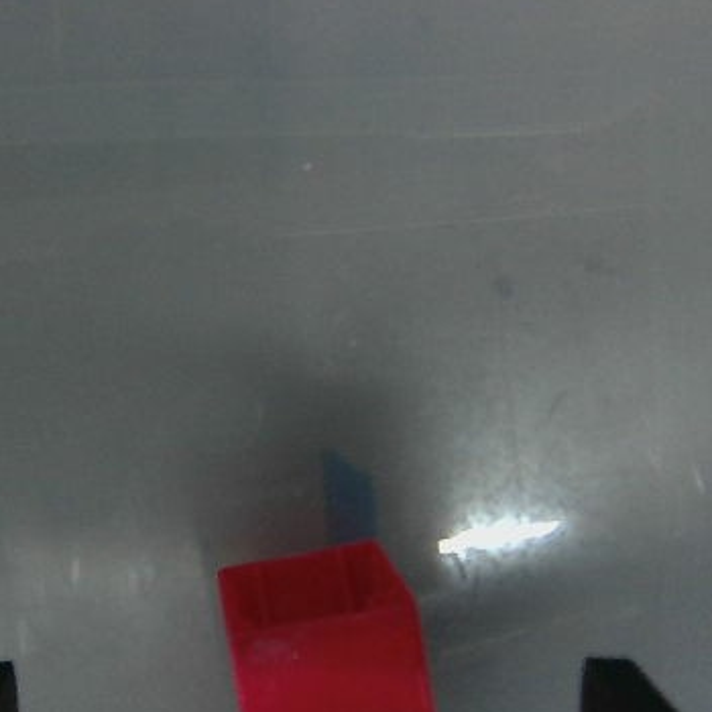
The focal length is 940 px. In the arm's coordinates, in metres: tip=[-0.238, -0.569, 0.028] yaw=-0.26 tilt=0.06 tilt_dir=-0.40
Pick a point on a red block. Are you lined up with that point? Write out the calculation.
Red block: pixel (332, 698)
Spot straight below the gripper: (303, 675)
Error right in the picture ≈ 0.004 m
Error up in the picture ≈ 0.000 m
Picture right, in the arm's axes = (cos(yaw), sin(yaw)) = (cos(-0.26), sin(-0.26)) = (0.966, -0.257)
Picture up, in the arm's axes = (-sin(yaw), cos(yaw)) = (0.257, 0.966)
Move = error right * picture right + error up * picture up = 0.004 * (0.966, -0.257) + 0.000 * (0.257, 0.966) = (0.004, -0.001) m
Target = tip + move = (-0.238, -0.569) + (0.004, -0.001) = (-0.234, -0.570) m
Distance to move = sqrt(0.004^2 + (-0.001)^2) = 0.004 m
Lined up (within 0.02 m)? 0.004 < 0.02, so yes
